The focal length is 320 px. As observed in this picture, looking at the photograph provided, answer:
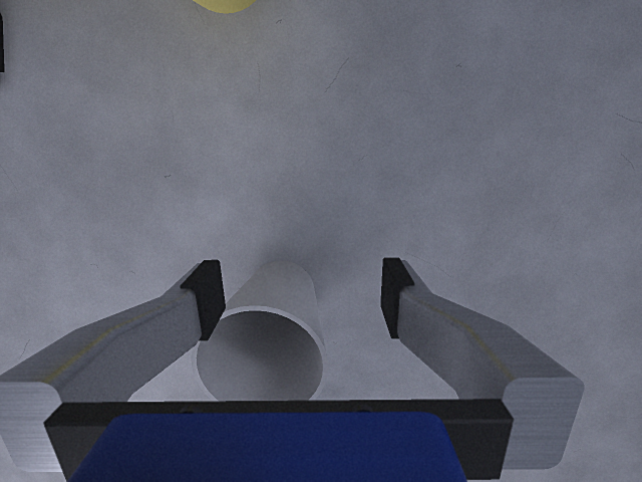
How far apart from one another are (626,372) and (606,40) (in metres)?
0.279

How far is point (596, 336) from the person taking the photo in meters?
0.279

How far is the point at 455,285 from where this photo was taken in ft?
0.874

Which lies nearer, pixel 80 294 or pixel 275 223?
pixel 275 223

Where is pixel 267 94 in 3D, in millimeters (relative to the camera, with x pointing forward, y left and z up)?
(224, 38, 103)

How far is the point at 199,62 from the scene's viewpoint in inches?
8.59

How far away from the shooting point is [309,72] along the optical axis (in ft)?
0.718

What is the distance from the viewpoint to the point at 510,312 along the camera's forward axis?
273mm

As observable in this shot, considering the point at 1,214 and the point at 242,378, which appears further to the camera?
the point at 1,214

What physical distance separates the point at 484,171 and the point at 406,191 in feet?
0.191

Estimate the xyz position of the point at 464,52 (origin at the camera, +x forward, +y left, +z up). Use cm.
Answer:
(21.3, -9.7, 12.6)

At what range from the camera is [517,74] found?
21.7 cm

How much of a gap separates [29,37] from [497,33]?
0.314m

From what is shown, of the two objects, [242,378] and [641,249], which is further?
[641,249]

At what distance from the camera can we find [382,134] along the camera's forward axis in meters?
0.230

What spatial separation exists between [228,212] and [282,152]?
0.064 m

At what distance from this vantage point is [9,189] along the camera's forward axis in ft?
0.814
